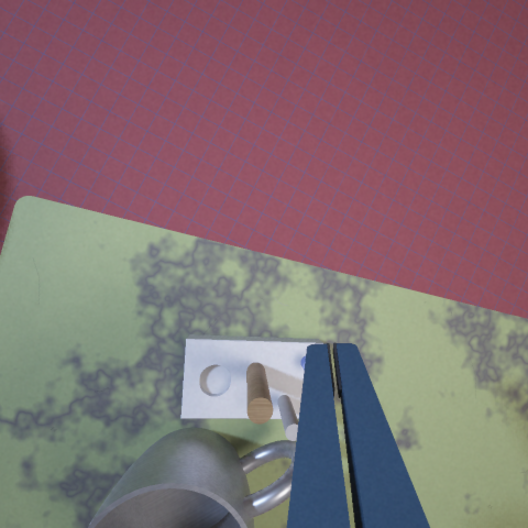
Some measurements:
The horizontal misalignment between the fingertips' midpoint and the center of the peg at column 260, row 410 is 4.4 cm.
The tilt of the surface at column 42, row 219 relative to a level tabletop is 0 deg.
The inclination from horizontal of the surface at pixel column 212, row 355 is 0 deg.
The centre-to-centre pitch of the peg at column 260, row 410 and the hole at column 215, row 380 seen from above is 2.6 cm.
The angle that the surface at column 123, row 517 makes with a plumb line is 7 deg.
